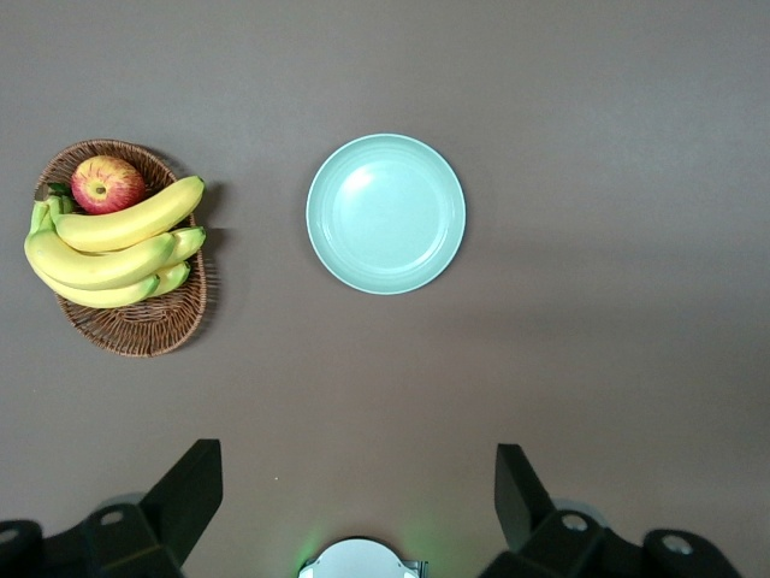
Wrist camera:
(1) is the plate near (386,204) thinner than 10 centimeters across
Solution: No
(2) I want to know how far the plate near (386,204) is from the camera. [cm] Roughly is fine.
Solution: 60 centimeters
